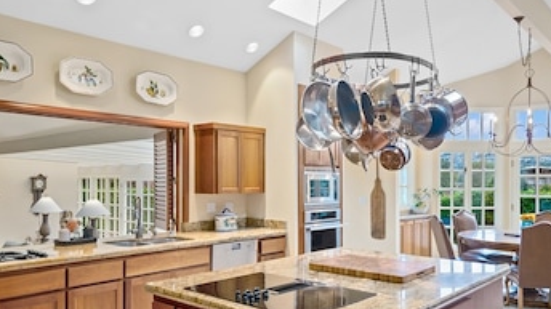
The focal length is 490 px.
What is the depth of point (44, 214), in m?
3.82
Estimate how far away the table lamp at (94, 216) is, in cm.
410.5
